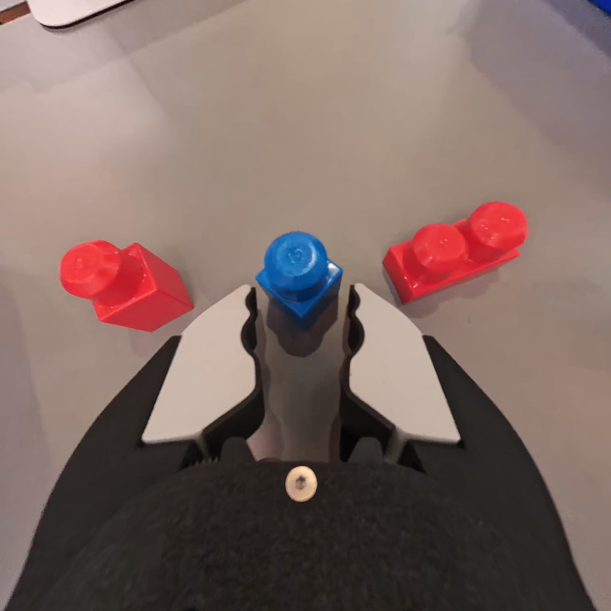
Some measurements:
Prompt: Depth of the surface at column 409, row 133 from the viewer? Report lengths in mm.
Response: approx. 185 mm

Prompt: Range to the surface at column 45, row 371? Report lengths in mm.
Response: approx. 158 mm

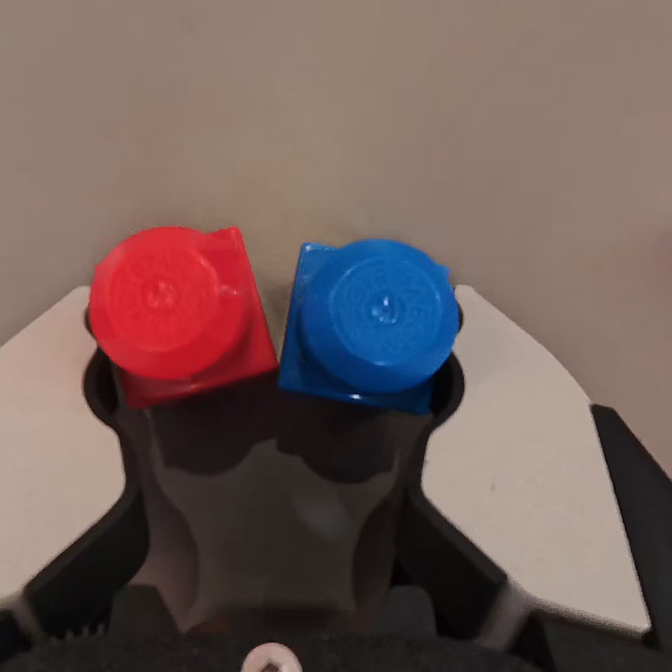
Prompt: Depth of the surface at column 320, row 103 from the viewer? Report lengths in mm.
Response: approx. 150 mm

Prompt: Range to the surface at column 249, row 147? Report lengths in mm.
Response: approx. 146 mm

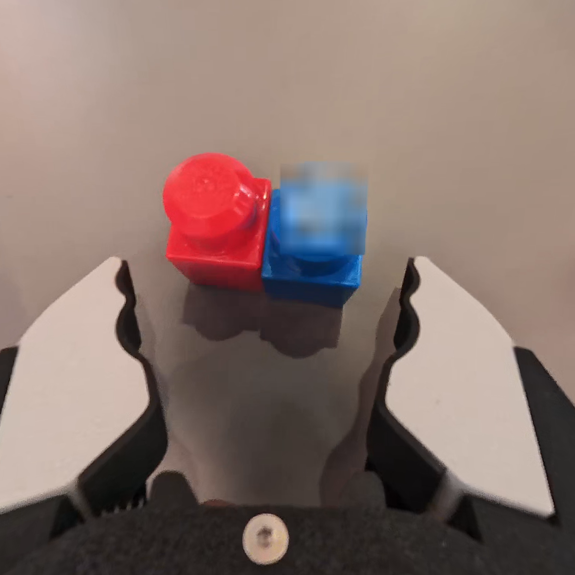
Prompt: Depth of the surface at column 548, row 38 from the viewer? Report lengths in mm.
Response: approx. 184 mm

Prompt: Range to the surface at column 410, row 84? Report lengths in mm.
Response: approx. 178 mm

